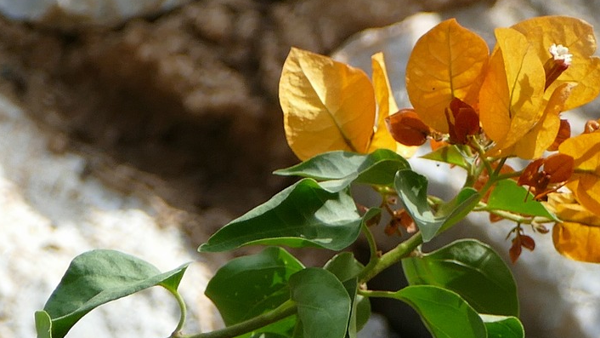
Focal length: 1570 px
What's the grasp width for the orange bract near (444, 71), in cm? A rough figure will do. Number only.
3

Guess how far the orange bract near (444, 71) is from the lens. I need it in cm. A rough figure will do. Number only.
43

